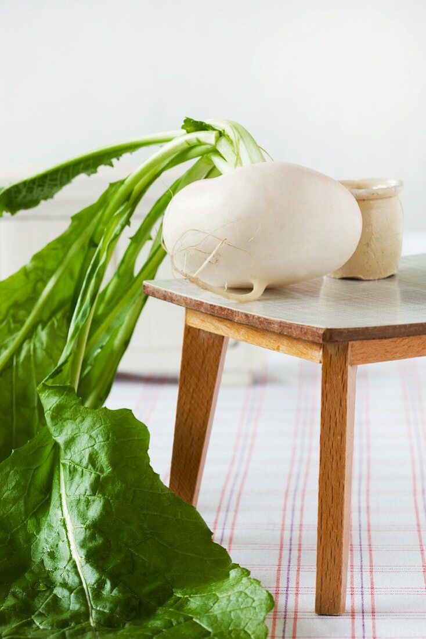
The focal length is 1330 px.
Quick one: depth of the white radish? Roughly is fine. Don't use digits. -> Twenty-nine inches
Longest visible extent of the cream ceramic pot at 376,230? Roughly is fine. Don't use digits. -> Two inches
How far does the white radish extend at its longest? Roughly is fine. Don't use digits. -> Four inches
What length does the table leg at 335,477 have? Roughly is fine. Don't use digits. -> Six inches
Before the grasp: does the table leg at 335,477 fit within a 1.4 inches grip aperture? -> Yes
